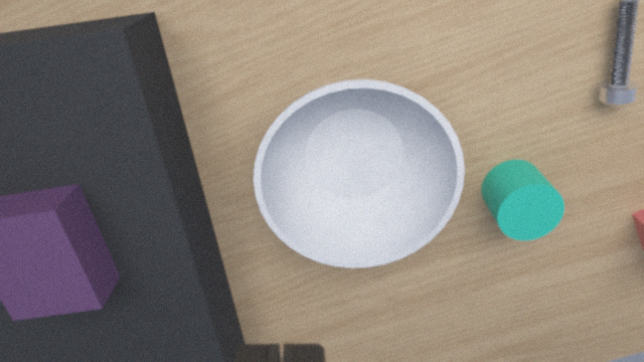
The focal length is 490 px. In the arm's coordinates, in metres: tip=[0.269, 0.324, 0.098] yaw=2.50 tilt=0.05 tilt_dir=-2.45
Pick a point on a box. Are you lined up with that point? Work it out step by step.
Box: pixel (132, 187)
Going straight down, the gripper lands at: (302, 117)
Gap right in the image ≈ -0.072 m
Gap up in the image ≈ -0.020 m
Image right, in the arm's axes = (cos(yaw), sin(yaw)) = (cos(2.50), sin(2.50)) = (-0.801, 0.598)
Image up, in the arm's axes = (-sin(yaw), cos(yaw)) = (-0.598, -0.801)
Move = gap right × image right + gap up × image up = -0.072 × (-0.801, 0.598) + (-0.020) × (-0.598, -0.801) = (0.070, -0.027) m
Target = tip + move = (0.269, 0.324) + (0.070, -0.027) = (0.339, 0.297) m
Distance to move = √(0.070² + (-0.027)²) = 0.075 m
Lined up (within 0.02 m)? 0.075 ≥ 0.02, so no
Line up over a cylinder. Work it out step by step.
Cylinder: pixel (521, 200)
Going straight down, the gripper lands at: (302, 117)
Gap right in the image ≈ 0.103 m
Gap up in the image ≈ -0.037 m
Image right, in the arm's axes = (cos(yaw), sin(yaw)) = (cos(2.50), sin(2.50)) = (-0.801, 0.598)
Image up, in the arm's axes = (-sin(yaw), cos(yaw)) = (-0.598, -0.801)
Move = gap right × image right + gap up × image up = 0.103 × (-0.801, 0.598) + (-0.037) × (-0.598, -0.801) = (-0.060, 0.091) m
Target = tip + move = (0.269, 0.324) + (-0.060, 0.091) = (0.209, 0.415) m
Distance to move = √((-0.060)² + 0.091²) = 0.109 m
Lined up to begin with (within 0.02 m)? 0.109 ≥ 0.02, so no
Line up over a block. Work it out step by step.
Block: pixel (52, 254)
Going straight down, the gripper lands at: (302, 117)
Gap right in the image ≈ -0.101 m
Gap up in the image ≈ -0.039 m
Image right, in the arm's axes = (cos(yaw), sin(yaw)) = (cos(2.50), sin(2.50)) = (-0.801, 0.598)
Image up, in the arm's axes = (-sin(yaw), cos(yaw)) = (-0.598, -0.801)
Move = gap right × image right + gap up × image up = -0.101 × (-0.801, 0.598) + (-0.039) × (-0.598, -0.801) = (0.104, -0.029) m
Target = tip + move = (0.269, 0.324) + (0.104, -0.029) = (0.373, 0.295) m
Distance to move = √(0.104² + (-0.029)²) = 0.108 m
Lined up to begin with (within 0.02 m)? 0.108 ≥ 0.02, so no
